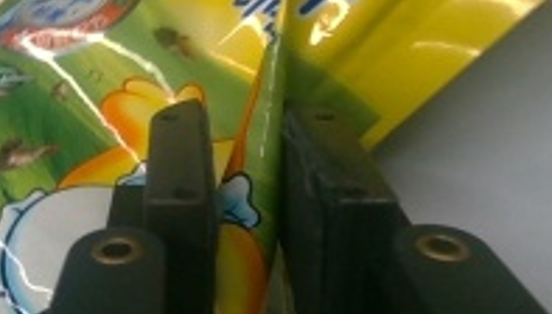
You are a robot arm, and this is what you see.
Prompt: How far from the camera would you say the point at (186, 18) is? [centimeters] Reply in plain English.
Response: Estimated at 11.3 cm.

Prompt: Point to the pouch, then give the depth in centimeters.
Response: (158, 12), 11.6 cm

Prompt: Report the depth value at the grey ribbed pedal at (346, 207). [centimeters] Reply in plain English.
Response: This image doesn't seem to have a grey ribbed pedal in it.

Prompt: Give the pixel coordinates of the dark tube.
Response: The camera can't see the dark tube from here.

